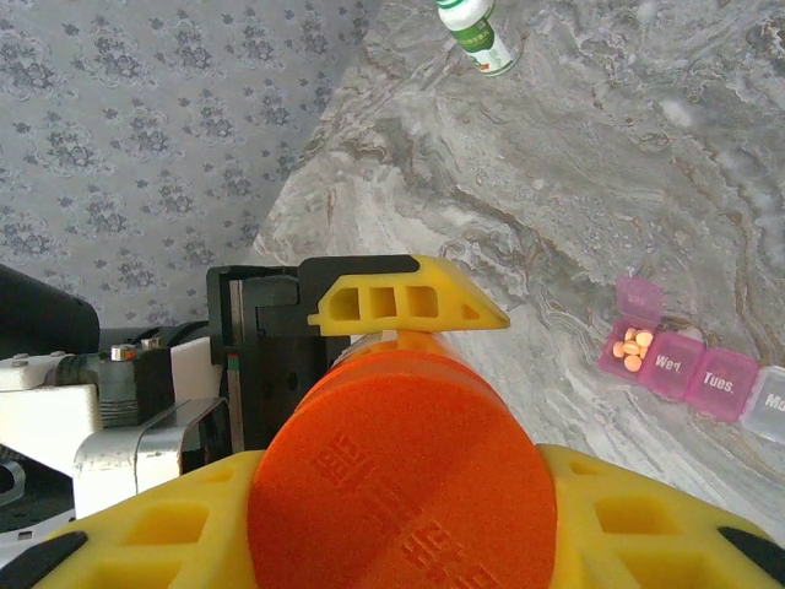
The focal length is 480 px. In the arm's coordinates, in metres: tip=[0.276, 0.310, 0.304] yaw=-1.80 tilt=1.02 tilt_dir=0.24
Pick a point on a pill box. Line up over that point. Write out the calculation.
Pill box: pixel (764, 414)
Going straight down, the gripper lands at: (399, 476)
Error right in the image ≈ 0.064 m
Error up in the image ≈ 0.041 m
Image right, in the arm's axes = (cos(yaw), sin(yaw)) = (cos(-1.80), sin(-1.80)) = (-0.227, -0.974)
Image up, in the arm's axes = (-sin(yaw), cos(yaw)) = (0.974, -0.227)
Move = error right * image right + error up * image up = 0.064 * (-0.227, -0.974) + 0.041 * (0.974, -0.227) = (0.025, -0.072) m
Target = tip + move = (0.276, 0.310) + (0.025, -0.072) = (0.301, 0.238) m
Length of the move = sqrt(0.025^2 + (-0.072)^2) = 0.076 m
Lined up to begin with (within 0.02 m)? 0.076 >= 0.02, so no
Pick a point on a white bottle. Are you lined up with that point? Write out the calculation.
White bottle: pixel (481, 27)
Going straight down, the gripper lands at: (399, 476)
Error right in the image ≈ -0.049 m (measured in the arm's xy plane; from this camera angle, the point appears right of the landing spot)
Error up in the image ≈ 0.392 m
Image right, in the arm's axes = (cos(yaw), sin(yaw)) = (cos(-1.80), sin(-1.80)) = (-0.227, -0.974)
Image up, in the arm's axes = (-sin(yaw), cos(yaw)) = (0.974, -0.227)
Move = error right * image right + error up * image up = -0.049 * (-0.227, -0.974) + 0.392 * (0.974, -0.227) = (0.393, -0.041) m
Target = tip + move = (0.276, 0.310) + (0.393, -0.041) = (0.669, 0.269) m
Length of the move = sqrt(0.393^2 + (-0.041)^2) = 0.395 m
Lined up (within 0.02 m)? 0.395 >= 0.02, so no
